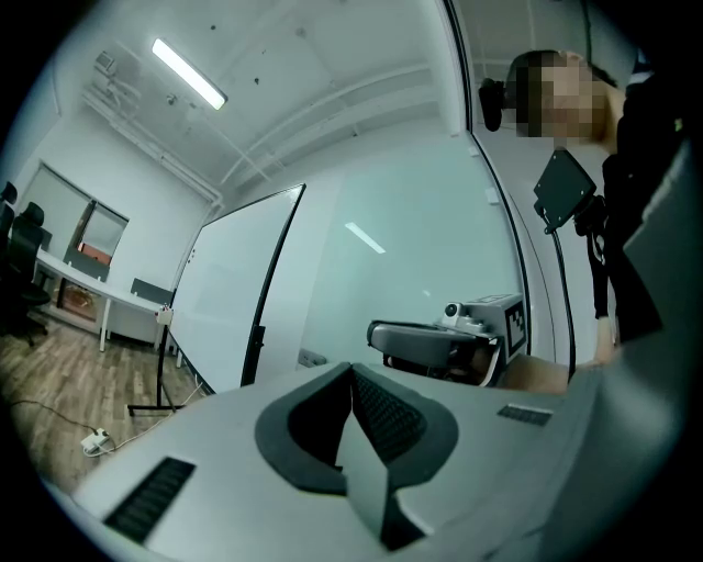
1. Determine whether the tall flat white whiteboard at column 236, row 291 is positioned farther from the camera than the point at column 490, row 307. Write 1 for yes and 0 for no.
1
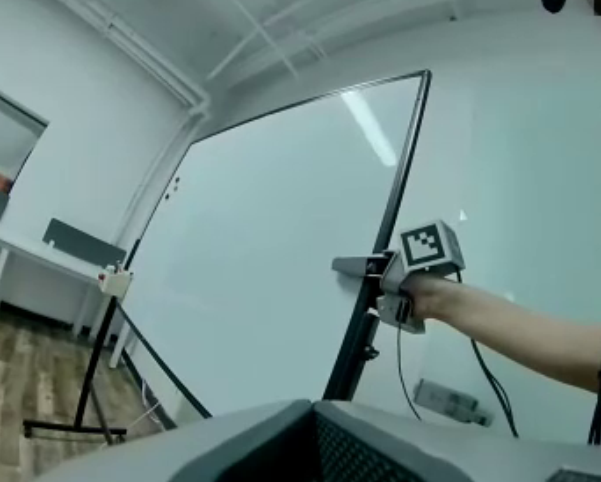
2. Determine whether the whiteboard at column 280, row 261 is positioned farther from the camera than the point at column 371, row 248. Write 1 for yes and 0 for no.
1
